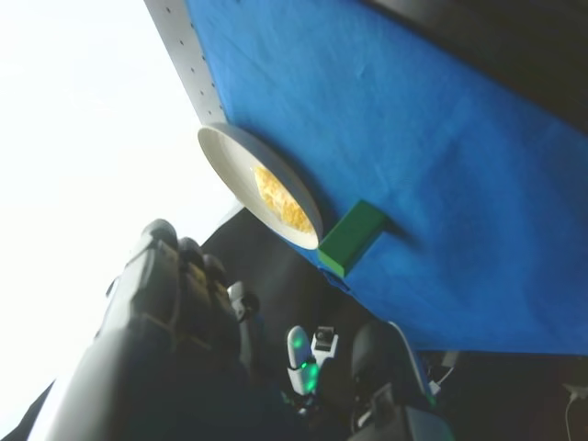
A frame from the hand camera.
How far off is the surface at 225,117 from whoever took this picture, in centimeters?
33.2 cm
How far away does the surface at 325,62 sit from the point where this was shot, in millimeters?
165 mm
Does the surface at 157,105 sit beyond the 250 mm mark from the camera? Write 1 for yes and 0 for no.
1
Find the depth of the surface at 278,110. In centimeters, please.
24.4 cm
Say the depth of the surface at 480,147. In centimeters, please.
13.9 cm
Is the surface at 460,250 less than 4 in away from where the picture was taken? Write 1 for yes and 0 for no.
0
